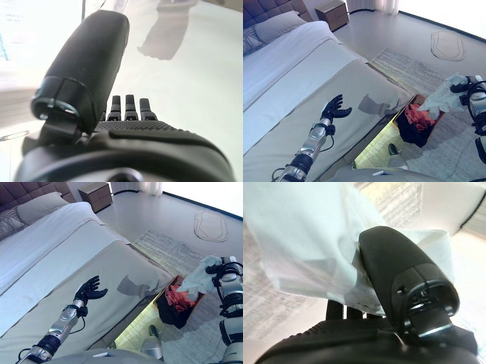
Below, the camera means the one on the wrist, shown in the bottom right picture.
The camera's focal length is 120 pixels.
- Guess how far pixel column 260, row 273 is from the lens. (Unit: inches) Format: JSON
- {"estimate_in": 32.7}
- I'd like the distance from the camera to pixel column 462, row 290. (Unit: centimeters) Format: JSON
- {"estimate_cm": 188.4}
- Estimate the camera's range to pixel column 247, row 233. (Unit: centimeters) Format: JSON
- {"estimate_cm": 65.6}
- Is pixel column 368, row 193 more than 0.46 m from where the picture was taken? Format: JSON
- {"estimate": true}
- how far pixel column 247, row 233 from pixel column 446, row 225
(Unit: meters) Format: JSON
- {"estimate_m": 2.500}
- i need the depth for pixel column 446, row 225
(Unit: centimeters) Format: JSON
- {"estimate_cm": 208.6}
